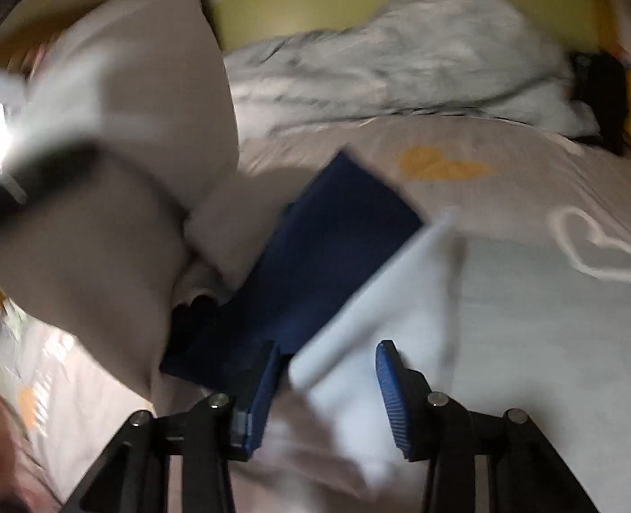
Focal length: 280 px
- The surface at (565, 315) and the surface at (285, 103): which of them is farther from the lens?
- The surface at (285, 103).
- Depth to the surface at (522, 451), please. Use cm. Roughly is fine.
- ~4 cm.
- What's the distance from my viewpoint to the surface at (521, 378) in cm? Roughly is fine.
- ~13 cm.
- What depth does the camera see the surface at (300, 325) at in cm? Roughly is fine.
- ~13 cm.
- Checking: how far is the surface at (300, 325) from the surface at (285, 103) in cm? Roughly is fine.
- ~58 cm.
- Between the surface at (565, 315) and the surface at (551, 281), how far is it in cm? Roughly is fine.
- ~4 cm.
